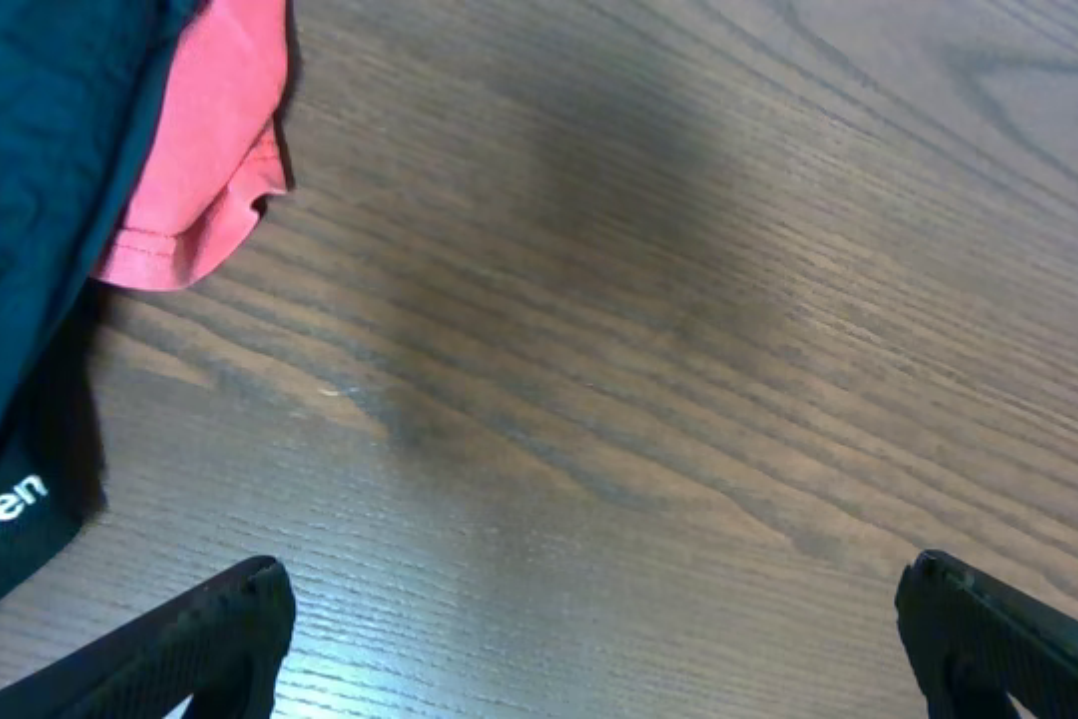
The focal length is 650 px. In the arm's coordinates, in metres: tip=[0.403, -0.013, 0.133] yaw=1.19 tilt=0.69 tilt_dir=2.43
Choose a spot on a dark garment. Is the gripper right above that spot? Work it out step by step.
Dark garment: pixel (62, 62)
Where the gripper would land: (491, 529)
Offset right in the image ~ -0.127 m
Offset up in the image ~ 0.127 m
Image right, in the arm's axes = (cos(yaw), sin(yaw)) = (cos(1.19), sin(1.19)) = (0.372, 0.928)
Image up, in the arm's axes = (-sin(yaw), cos(yaw)) = (-0.928, 0.372)
Move = offset right * image right + offset up * image up = -0.127 * (0.372, 0.928) + 0.127 * (-0.928, 0.372) = (-0.165, -0.071) m
Goal = tip + move = (0.403, -0.013) + (-0.165, -0.071) = (0.238, -0.084) m
Distance to move = sqrt((-0.165)**2 + (-0.071)**2) = 0.180 m
Lined up (within 0.02 m)? 0.180 >= 0.02, so no
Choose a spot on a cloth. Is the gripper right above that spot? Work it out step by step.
Cloth: pixel (214, 168)
Where the gripper would land: (491, 529)
Offset right in the image ~ -0.096 m
Offset up in the image ~ 0.114 m
Image right, in the arm's axes = (cos(yaw), sin(yaw)) = (cos(1.19), sin(1.19)) = (0.372, 0.928)
Image up, in the arm's axes = (-sin(yaw), cos(yaw)) = (-0.928, 0.372)
Move = offset right * image right + offset up * image up = -0.096 * (0.372, 0.928) + 0.114 * (-0.928, 0.372) = (-0.142, -0.047) m
Goal = tip + move = (0.403, -0.013) + (-0.142, -0.047) = (0.261, -0.060) m
Distance to move = sqrt((-0.142)**2 + (-0.047)**2) = 0.150 m
Lined up (within 0.02 m)? 0.150 >= 0.02, so no
